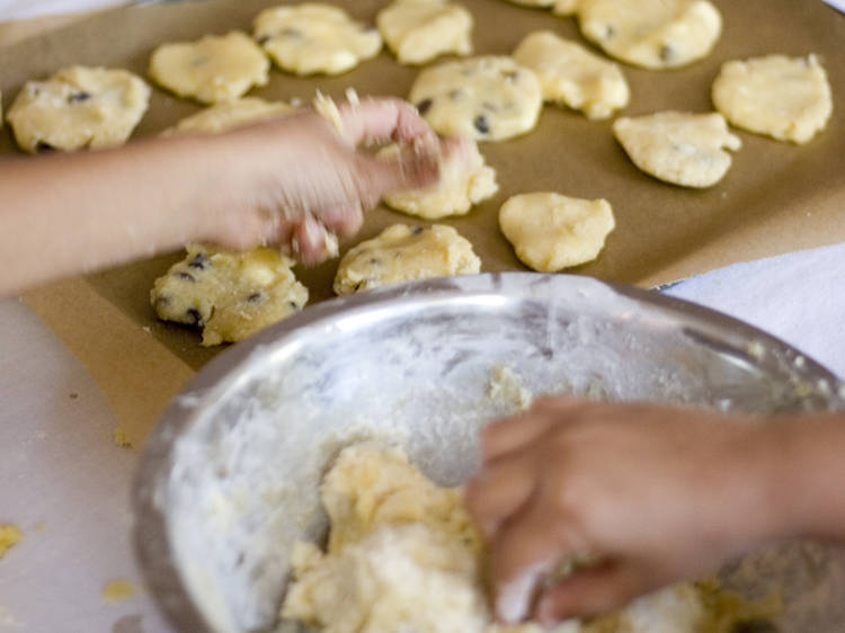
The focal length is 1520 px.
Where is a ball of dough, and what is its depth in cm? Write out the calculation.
Position in the image: (556, 229)
Edges: (499, 226), (610, 231)
Apparent span = √((610 - 499)² + (231 - 226)²) = 111 px
True span ≈ 4.8 cm
Depth = focal length × true span / apparent span = 1520 × 4.8 / 111 = 65.7 cm
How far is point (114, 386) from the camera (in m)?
0.582
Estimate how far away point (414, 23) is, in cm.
77.9
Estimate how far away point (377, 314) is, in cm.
50.8
